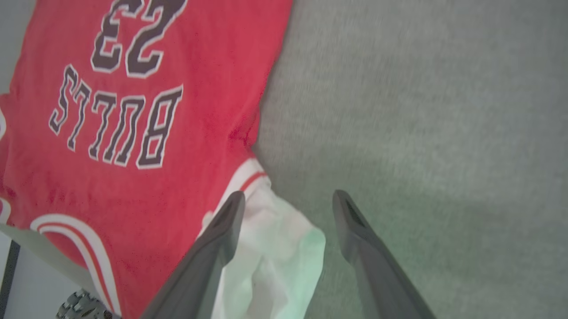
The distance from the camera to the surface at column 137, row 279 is 16.6 cm.
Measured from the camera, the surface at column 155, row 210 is 16.8 cm away.
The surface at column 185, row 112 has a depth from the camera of 16.9 cm.
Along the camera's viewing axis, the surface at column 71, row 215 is 19.1 cm out.
